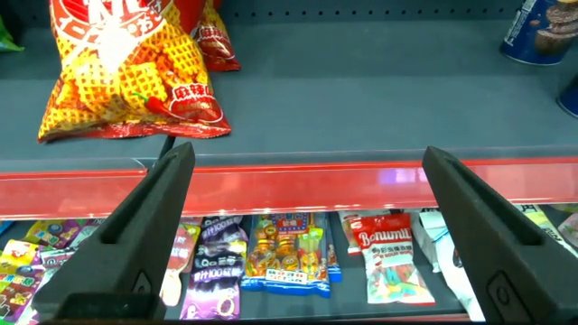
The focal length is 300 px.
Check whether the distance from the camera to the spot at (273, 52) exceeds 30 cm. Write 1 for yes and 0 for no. 1
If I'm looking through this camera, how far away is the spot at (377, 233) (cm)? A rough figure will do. about 62 cm
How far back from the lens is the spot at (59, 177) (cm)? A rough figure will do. about 23 cm
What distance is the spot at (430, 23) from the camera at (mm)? about 451 mm
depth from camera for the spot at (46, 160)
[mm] about 240 mm
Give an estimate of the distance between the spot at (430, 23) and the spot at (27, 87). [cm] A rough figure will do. about 54 cm
